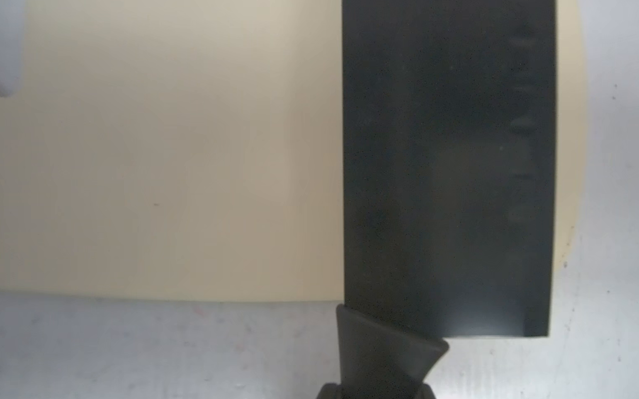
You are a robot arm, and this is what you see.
<question>Not the pixel distance, the real one: how far is the point at [273, 83] from the point at [15, 129]?
A) 10.8 centimetres B) 23.6 centimetres</question>
<answer>A</answer>
<question>Camera distance of the point at [173, 21]?
A) 13.8 centimetres B) 7.0 centimetres</question>
<answer>A</answer>
<question>Please identify which of the point at [450, 216] and the point at [15, 129] is nearest the camera.
A) the point at [450, 216] B) the point at [15, 129]</question>
<answer>A</answer>
<question>How far does the camera sit from the point at [123, 17]?
A) 3.2 centimetres B) 13.7 centimetres C) 1.6 centimetres D) 6.6 centimetres</question>
<answer>B</answer>
